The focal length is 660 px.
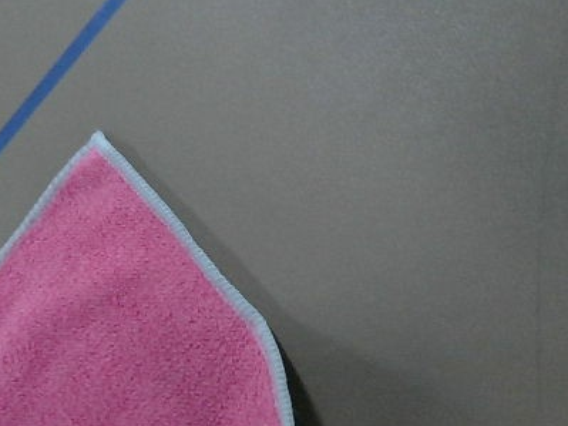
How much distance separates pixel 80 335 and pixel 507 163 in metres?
0.18

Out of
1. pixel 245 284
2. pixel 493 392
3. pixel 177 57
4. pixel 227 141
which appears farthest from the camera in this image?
pixel 177 57

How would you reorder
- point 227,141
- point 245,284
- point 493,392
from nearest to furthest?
point 493,392 → point 245,284 → point 227,141

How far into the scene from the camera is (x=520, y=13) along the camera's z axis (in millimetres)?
229

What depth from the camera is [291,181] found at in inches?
9.82

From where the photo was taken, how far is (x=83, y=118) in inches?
11.96

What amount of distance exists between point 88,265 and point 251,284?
77 mm

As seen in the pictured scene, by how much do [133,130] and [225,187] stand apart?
2.29 inches

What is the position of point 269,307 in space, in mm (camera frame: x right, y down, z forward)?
(-5, 34, 239)

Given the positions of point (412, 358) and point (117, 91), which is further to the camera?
point (117, 91)

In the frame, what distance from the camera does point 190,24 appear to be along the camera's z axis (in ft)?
0.95

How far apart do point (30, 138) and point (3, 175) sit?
0.076ft

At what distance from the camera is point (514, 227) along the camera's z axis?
0.696 feet

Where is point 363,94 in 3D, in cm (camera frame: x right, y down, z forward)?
(2.9, -4.3, 24.6)

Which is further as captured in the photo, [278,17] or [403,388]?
[278,17]

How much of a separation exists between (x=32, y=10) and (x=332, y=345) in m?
0.24

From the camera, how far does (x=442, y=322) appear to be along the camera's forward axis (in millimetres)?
213

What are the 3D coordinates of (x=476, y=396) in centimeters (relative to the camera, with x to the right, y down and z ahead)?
(5.9, 5.6, 20.3)

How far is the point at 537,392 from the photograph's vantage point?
197 millimetres

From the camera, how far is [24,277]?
0.954 feet

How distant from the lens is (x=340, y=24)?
25.7 cm

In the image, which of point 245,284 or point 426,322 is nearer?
point 426,322

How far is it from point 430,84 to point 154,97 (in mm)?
120
